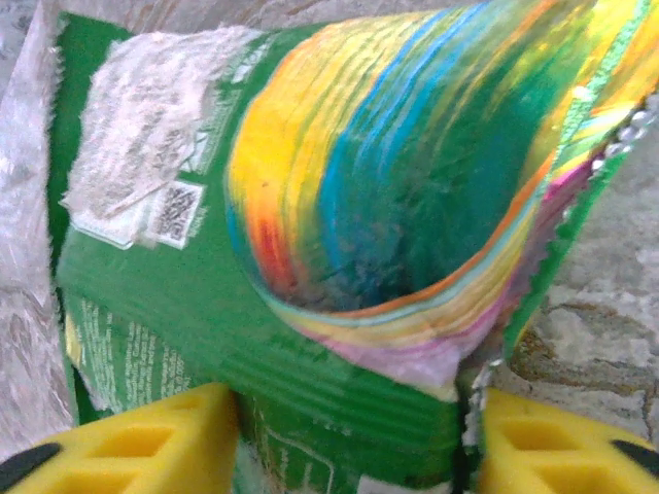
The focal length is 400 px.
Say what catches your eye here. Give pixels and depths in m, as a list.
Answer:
- green glossy packet (339, 257): 0.062 m

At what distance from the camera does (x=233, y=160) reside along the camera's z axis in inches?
2.89

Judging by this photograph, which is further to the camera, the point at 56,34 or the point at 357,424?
the point at 56,34

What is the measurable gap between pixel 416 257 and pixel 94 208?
83 mm

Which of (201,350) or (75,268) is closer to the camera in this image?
(201,350)

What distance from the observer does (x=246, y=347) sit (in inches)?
2.80

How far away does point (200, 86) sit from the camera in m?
0.086

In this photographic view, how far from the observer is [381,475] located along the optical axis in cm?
6.3

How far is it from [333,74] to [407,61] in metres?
0.013

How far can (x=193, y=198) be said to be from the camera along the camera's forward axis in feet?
0.259

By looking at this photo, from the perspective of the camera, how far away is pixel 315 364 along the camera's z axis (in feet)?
0.212

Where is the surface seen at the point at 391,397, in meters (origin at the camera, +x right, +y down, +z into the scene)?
(0.009, 0.023, 0.060)

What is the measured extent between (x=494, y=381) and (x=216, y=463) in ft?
0.196

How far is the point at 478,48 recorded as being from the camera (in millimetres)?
56

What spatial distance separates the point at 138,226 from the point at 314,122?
0.157 ft

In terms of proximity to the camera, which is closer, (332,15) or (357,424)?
(357,424)

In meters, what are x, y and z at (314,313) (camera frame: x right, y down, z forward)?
(-0.003, 0.011, 0.065)

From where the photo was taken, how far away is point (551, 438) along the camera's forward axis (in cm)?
6.9
